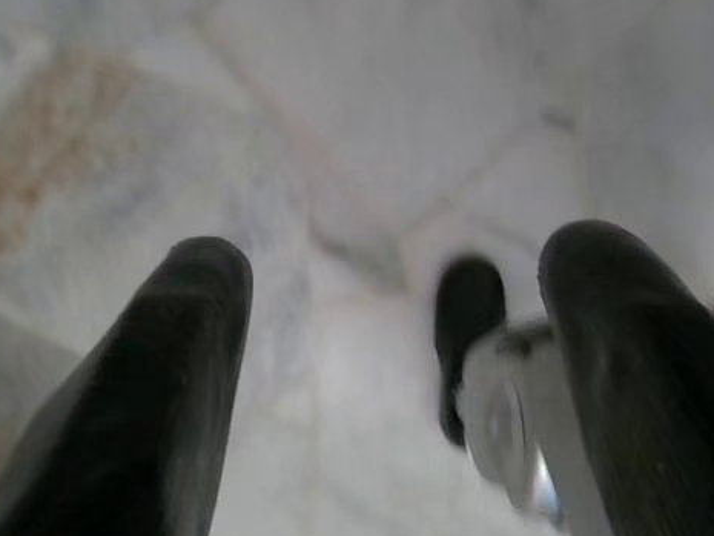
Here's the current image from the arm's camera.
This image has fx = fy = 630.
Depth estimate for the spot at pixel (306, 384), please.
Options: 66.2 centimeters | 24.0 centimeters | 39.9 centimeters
66.2 centimeters
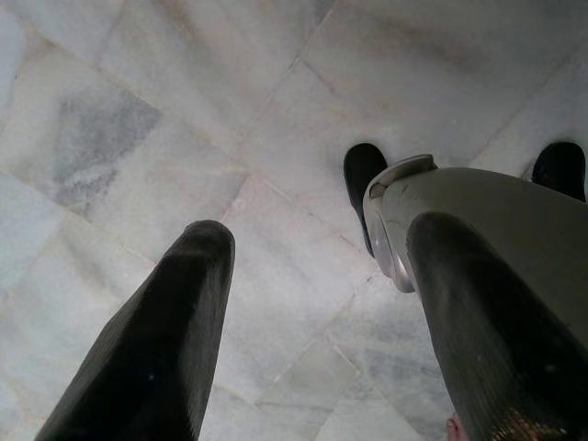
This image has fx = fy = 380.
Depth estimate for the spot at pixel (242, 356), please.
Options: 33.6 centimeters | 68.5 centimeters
68.5 centimeters
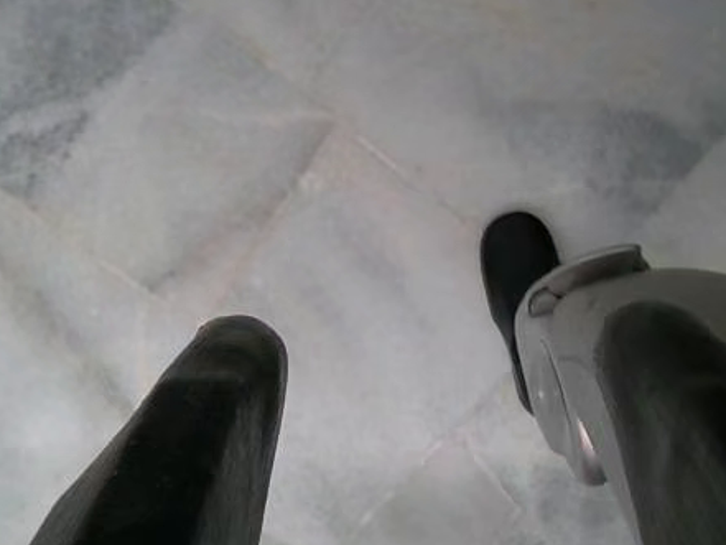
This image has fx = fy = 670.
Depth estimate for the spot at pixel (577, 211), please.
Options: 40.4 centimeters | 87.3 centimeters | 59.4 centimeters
59.4 centimeters
